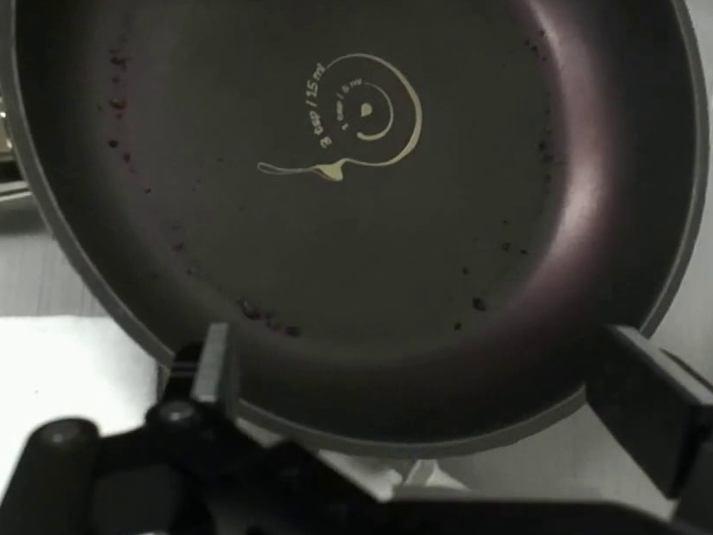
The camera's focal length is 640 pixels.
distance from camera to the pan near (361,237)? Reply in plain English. 308 mm or so.
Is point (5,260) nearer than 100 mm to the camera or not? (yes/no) no
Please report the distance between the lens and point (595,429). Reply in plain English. I'd estimate 351 mm.
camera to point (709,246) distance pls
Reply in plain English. The depth is 393 mm.
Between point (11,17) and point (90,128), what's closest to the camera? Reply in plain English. Point (11,17), I think.
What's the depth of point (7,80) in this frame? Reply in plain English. Roughly 201 mm from the viewpoint.
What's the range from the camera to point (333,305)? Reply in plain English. 298 mm.
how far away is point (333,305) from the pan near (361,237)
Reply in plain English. My estimate is 36 mm.
